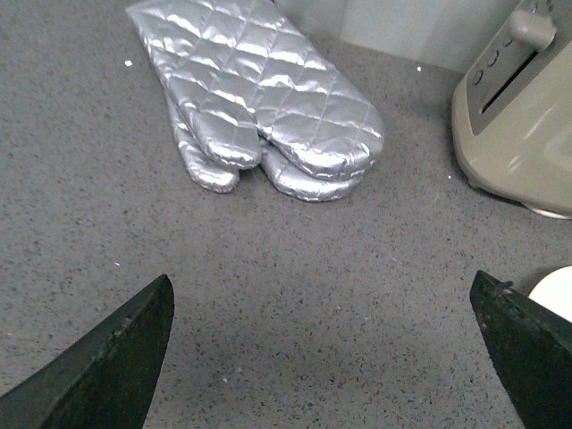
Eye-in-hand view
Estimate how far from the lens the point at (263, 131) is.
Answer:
Maybe 0.295 m.
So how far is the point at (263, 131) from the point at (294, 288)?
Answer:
Close to 0.129 m.
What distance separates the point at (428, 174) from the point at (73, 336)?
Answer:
About 0.327 m.
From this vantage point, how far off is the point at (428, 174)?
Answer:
I'd estimate 0.351 m.
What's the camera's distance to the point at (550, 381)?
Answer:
About 0.074 m.
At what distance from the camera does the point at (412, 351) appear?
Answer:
The depth is 0.261 m.
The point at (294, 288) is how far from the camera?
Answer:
Roughly 0.271 m.
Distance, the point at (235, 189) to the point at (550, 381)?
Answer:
Straight line: 0.259 m.
